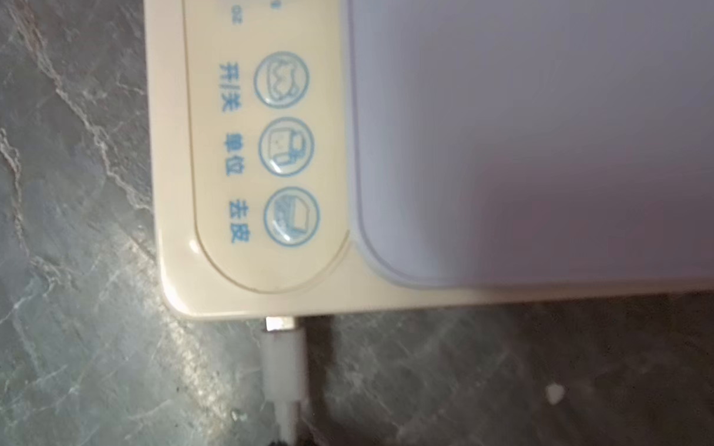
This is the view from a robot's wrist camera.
Please give distance of the spot at pixel (297, 244) from the spot at pixel (667, 394).
[a] 4 inches
[b] 3 inches
[c] 5 inches
Answer:
[a] 4 inches
please estimate depth for the spot at pixel (322, 131)
[a] 7 inches
[b] 4 inches
[c] 33 inches
[d] 16 inches
Answer:
[b] 4 inches
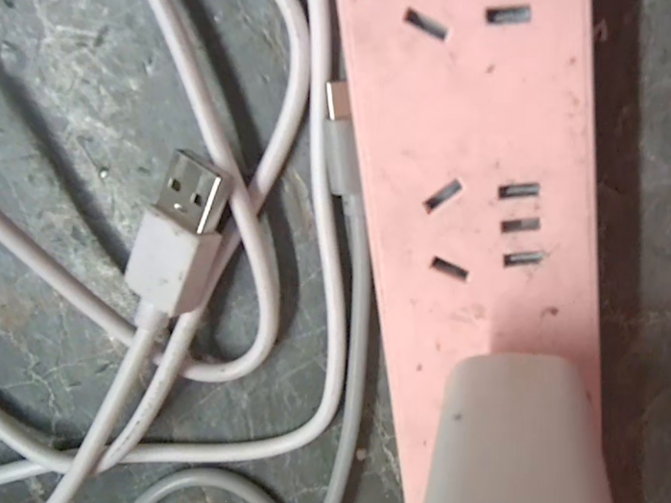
Please give distance of the white adapter at (515, 480) from the spot at pixel (384, 397).
[a] 6 inches
[b] 2 inches
[c] 3 inches
Answer:
[c] 3 inches
please estimate depth for the spot at pixel (327, 45)
[a] 3 inches
[b] 5 inches
Answer:
[b] 5 inches
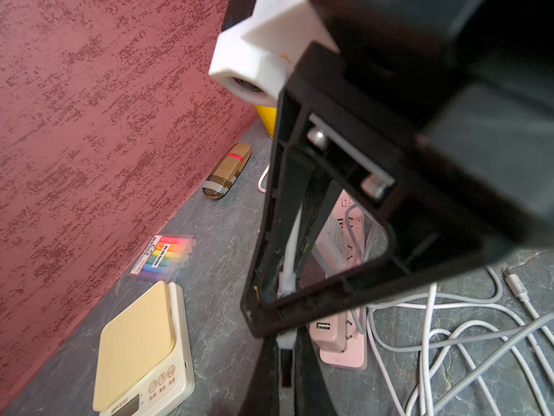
Please give distance of the spot at pixel (141, 288) from the spot at pixel (48, 381).
[a] 1 inch
[b] 2 inches
[c] 8 inches
[d] 4 inches
Answer:
[c] 8 inches
please estimate depth for the spot at pixel (426, 330)
[a] 14 inches
[b] 33 inches
[c] 9 inches
[d] 21 inches
Answer:
[c] 9 inches
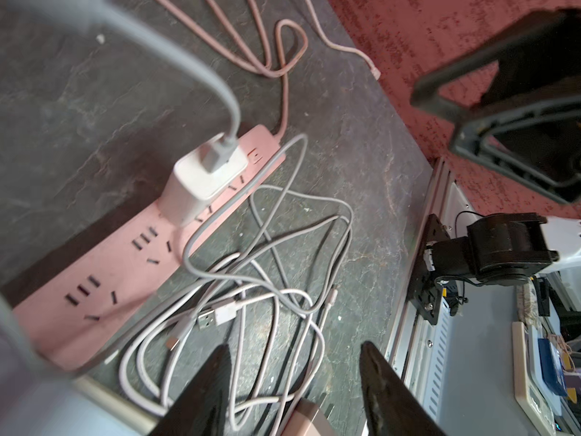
Please give distance of the spot at pixel (150, 202) from the pink power strip at (119, 286).
[a] 1 inch
[b] 2 inches
[c] 5 inches
[d] 3 inches
Answer:
[d] 3 inches
please estimate depth for the pink power strip at (119, 286)
[a] 15 inches
[b] 10 inches
[c] 4 inches
[d] 6 inches
Answer:
[d] 6 inches
